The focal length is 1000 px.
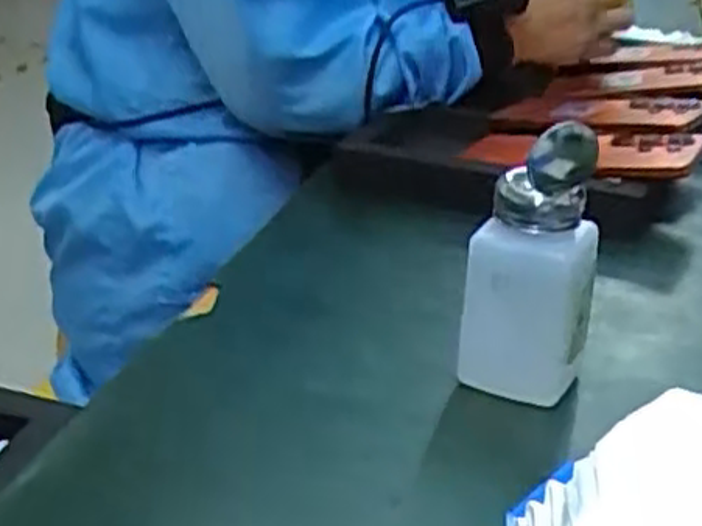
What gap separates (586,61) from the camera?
3.171 ft

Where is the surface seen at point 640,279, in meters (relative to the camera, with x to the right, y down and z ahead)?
(0.174, 0.010, 0.599)

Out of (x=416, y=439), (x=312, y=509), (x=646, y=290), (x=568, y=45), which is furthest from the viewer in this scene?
(x=568, y=45)

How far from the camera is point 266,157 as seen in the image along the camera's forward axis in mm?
911

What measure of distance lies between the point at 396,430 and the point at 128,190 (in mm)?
596

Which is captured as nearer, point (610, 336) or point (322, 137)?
point (610, 336)

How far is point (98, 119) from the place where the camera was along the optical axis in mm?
975

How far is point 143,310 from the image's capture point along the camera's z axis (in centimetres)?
92.7

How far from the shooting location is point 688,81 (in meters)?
0.92

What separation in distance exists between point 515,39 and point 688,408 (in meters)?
0.61

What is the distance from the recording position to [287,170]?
0.91 metres

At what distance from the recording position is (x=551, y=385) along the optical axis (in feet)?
1.53

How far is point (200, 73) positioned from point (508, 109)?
273 millimetres

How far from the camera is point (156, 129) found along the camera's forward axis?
944 mm

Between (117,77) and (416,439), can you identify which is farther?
(117,77)

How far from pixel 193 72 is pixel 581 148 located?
0.53 meters

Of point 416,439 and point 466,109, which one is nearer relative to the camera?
point 416,439

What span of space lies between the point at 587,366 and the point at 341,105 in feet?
1.27

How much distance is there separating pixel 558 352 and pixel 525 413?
3.5cm

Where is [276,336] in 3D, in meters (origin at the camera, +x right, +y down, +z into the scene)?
(-0.038, 0.038, 0.509)

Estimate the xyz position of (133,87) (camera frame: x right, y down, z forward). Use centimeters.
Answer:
(-20.2, -16.3, 92.6)

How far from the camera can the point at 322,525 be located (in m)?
0.39

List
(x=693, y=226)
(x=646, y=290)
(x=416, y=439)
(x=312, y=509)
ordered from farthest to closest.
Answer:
(x=693, y=226), (x=646, y=290), (x=416, y=439), (x=312, y=509)
